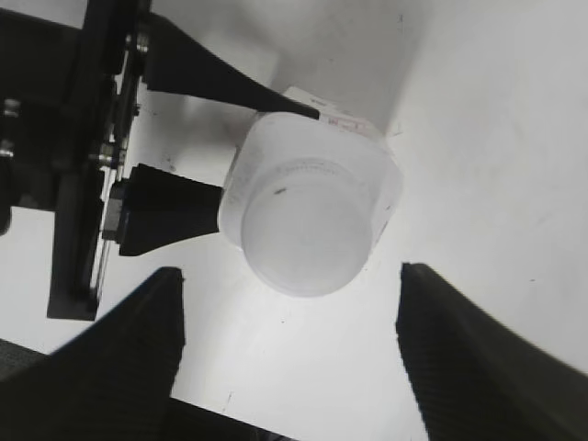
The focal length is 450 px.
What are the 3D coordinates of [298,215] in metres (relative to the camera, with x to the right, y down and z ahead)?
(0.001, 0.003, 0.126)

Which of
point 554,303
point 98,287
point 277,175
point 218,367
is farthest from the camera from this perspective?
point 218,367

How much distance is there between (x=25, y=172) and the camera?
0.145 metres

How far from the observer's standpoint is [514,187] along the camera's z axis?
24.3cm

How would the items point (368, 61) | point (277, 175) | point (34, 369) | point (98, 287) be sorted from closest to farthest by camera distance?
1. point (34, 369)
2. point (277, 175)
3. point (98, 287)
4. point (368, 61)

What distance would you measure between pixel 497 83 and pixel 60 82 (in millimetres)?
196

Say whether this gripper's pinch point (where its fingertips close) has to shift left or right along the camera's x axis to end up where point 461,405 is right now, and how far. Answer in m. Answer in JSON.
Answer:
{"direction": "right", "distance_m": 0.032}

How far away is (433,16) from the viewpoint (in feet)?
0.722

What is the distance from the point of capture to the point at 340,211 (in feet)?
0.416

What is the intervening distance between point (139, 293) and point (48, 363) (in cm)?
2.6

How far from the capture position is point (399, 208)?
0.251 meters

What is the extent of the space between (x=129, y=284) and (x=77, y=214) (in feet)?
0.441

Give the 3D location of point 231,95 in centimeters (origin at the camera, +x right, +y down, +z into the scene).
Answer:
(-2.3, -3.9, 16.0)

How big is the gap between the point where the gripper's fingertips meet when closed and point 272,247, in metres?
0.016

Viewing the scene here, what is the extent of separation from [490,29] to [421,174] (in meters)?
0.077

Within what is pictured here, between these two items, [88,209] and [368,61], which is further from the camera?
[368,61]

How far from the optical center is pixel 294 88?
236mm

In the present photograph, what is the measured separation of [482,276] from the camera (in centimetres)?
25.9

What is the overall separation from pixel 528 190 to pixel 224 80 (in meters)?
0.175

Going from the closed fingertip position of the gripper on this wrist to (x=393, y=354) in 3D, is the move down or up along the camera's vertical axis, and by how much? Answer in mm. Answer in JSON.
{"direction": "down", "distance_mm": 68}

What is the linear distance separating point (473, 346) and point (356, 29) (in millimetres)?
183

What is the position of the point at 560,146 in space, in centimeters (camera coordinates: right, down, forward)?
(13.6, -3.0, 23.4)

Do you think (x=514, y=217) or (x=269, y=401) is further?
(x=269, y=401)

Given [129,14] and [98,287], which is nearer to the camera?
[129,14]

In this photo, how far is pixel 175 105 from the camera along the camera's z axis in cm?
24.5

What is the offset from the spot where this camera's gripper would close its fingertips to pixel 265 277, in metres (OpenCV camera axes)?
(-0.008, -0.004, 0.010)

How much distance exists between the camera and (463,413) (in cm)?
8.3
